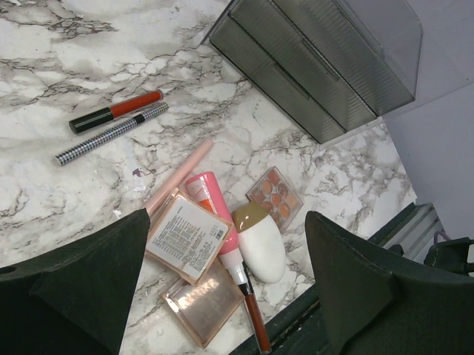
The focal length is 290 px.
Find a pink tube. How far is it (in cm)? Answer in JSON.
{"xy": [203, 188], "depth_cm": 30.2}
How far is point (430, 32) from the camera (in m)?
0.58
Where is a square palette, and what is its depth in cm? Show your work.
Location: (272, 191)
Edge pixels: (258, 179), (294, 216)
Span in pixels = sqrt((294 - 258)^2 + (216 - 179)^2) = 52 px
True span ≈ 7.1 cm
Distance from the camera = focal length * true span / span in pixels = 290 * 7.1 / 52 = 39.6 cm
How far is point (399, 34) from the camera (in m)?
0.39
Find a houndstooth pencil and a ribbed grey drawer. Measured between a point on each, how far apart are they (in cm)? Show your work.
Houndstooth pencil: pixel (68, 155), depth ≈ 25.5 cm
Ribbed grey drawer: pixel (231, 40), depth ≈ 38.4 cm
Gap in the image plane ≈ 21.7 cm
Depth gap = 38.4 - 25.5 = 12.9 cm
Total distance = sqrt(gap in the image plane^2 + depth gap^2) = sqrt(21.7^2 + 12.9^2) = 25.2 cm
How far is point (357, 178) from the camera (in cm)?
53.1
